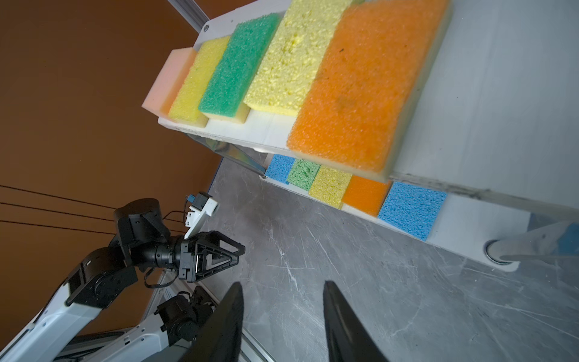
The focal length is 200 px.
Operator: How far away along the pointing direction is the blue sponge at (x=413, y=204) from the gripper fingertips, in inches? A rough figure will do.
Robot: 9 in
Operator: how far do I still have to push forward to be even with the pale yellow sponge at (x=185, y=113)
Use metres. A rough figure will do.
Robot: 0.20 m
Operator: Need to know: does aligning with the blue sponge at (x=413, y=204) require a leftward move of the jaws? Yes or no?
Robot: no
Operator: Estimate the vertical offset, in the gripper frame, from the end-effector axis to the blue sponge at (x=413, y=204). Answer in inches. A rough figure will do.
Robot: down: 4 in
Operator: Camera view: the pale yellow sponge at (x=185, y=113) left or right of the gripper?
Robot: left
